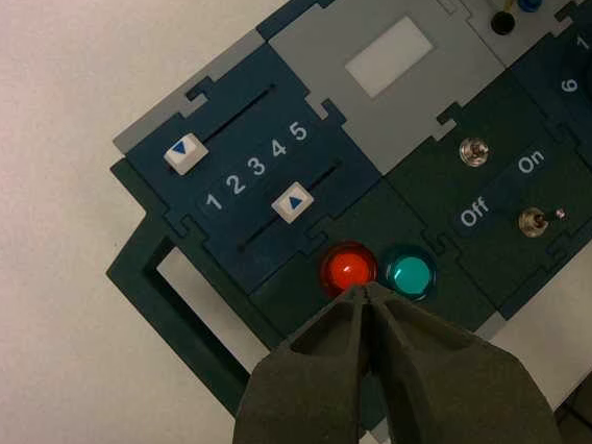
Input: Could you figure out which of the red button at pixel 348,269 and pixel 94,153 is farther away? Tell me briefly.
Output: As for the red button at pixel 348,269 and pixel 94,153, the farther away is pixel 94,153.
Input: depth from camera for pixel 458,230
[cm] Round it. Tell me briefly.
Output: From where the picture was taken, pixel 458,230 is about 25cm away.
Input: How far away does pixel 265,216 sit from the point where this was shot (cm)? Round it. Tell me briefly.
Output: Pixel 265,216 sits 25cm from the camera.
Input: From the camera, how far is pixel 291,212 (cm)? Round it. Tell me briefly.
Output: Along the camera's viewing axis, pixel 291,212 is 23cm out.
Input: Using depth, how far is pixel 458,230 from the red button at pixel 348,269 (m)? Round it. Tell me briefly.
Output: The distance from pixel 458,230 to the red button at pixel 348,269 is 0.07m.
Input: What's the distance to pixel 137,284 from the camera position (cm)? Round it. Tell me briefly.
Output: Pixel 137,284 lies at roughly 24cm from the camera.
